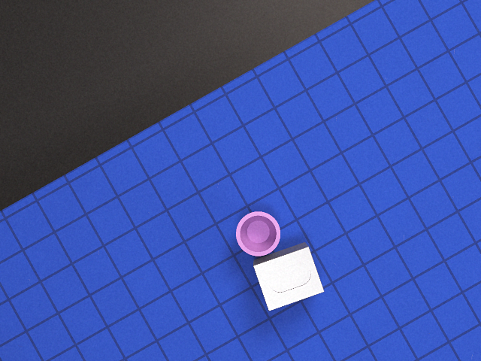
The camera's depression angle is 88°.
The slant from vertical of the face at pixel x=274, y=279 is 90°.
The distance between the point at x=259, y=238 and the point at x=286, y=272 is 6.5 cm.
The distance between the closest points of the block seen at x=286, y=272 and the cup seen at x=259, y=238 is 0.5 cm.
